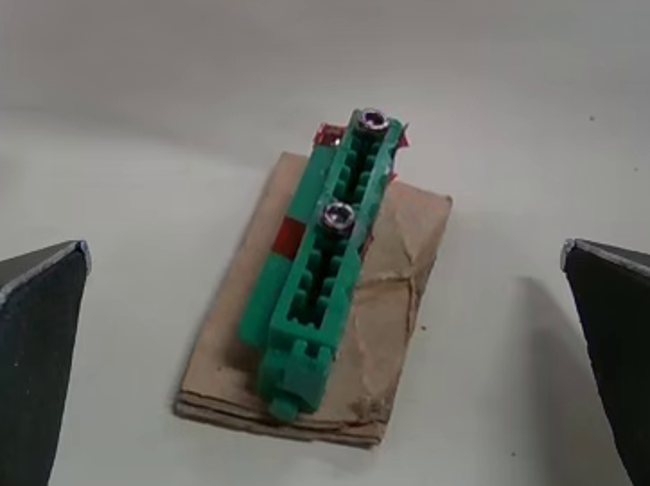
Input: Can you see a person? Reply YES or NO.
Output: NO.
